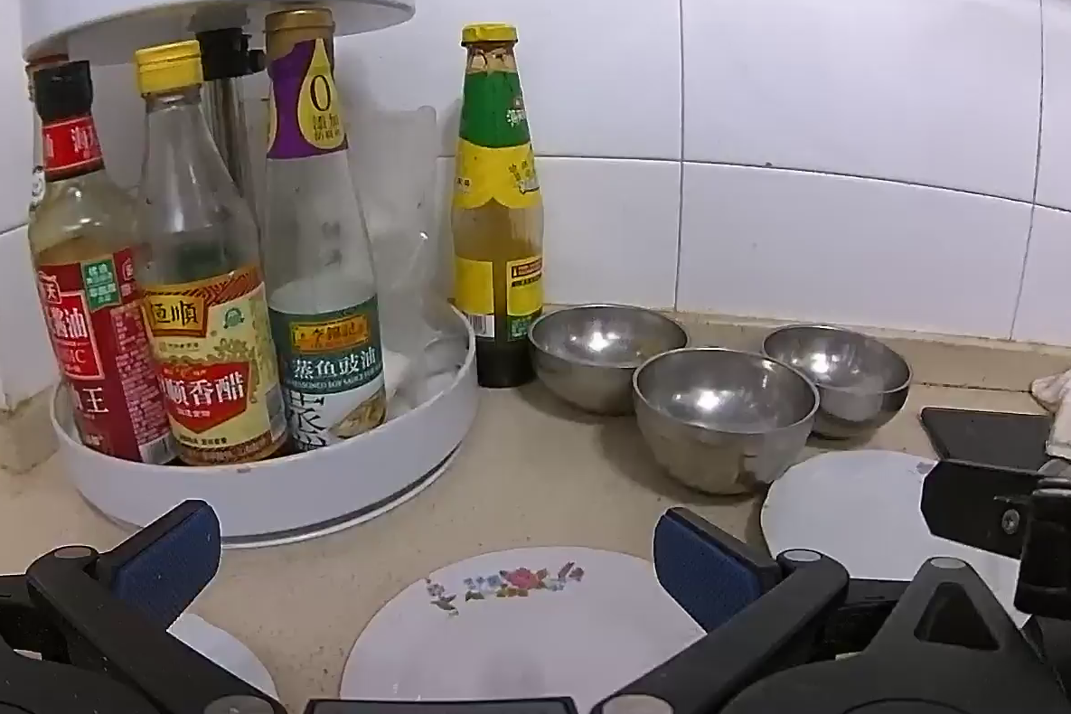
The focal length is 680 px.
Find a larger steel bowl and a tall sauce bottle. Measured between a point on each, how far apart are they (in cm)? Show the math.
Larger steel bowl: pixel (727, 437), depth ≈ 33.2 cm
Tall sauce bottle: pixel (496, 184), depth ≈ 45.7 cm
Gap across the image ≈ 19.7 cm
Depth gap = 45.7 - 33.2 = 12.5 cm
Distance = √(gap across the image² + depth gap²) = √(19.7² + 12.5²) = 23.3 cm
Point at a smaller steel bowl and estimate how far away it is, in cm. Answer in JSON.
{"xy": [842, 368], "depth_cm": 43.7}
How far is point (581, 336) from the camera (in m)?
0.506
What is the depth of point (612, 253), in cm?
53.9
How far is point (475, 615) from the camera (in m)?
0.293
